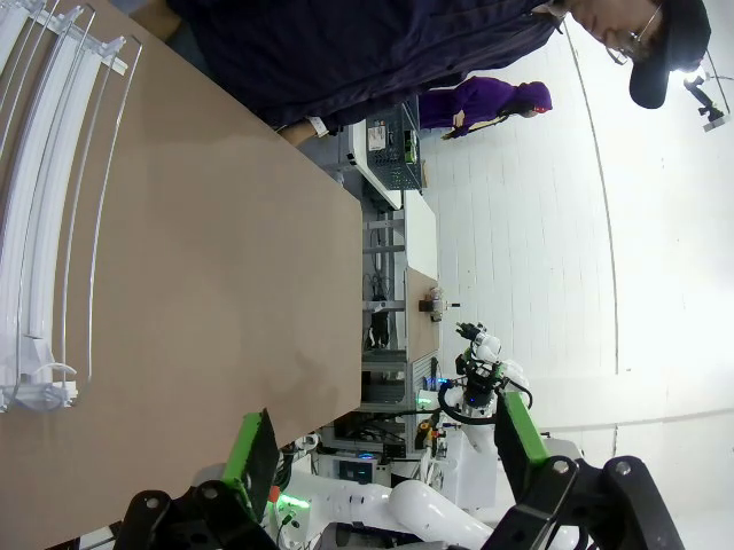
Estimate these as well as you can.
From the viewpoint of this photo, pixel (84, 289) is 35.7 centimeters away.
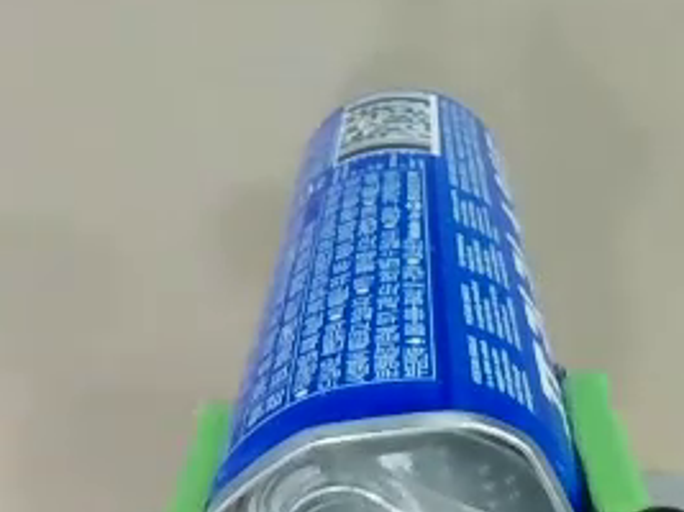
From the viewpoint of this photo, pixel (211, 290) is 37.3 centimeters away.
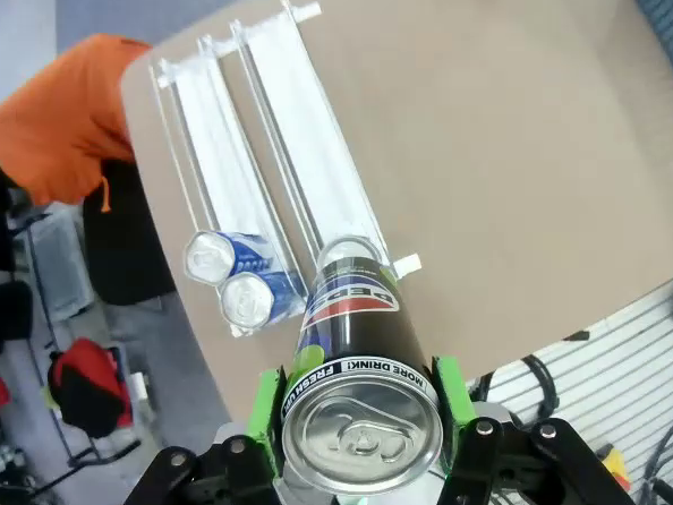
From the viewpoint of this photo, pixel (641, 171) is 44.0 centimeters away.
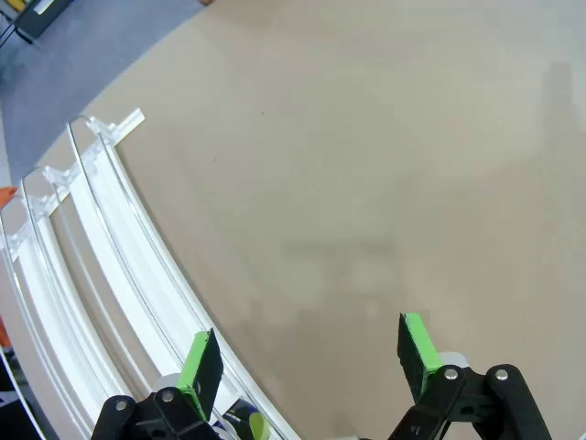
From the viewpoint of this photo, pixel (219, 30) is 28.9 centimeters away.
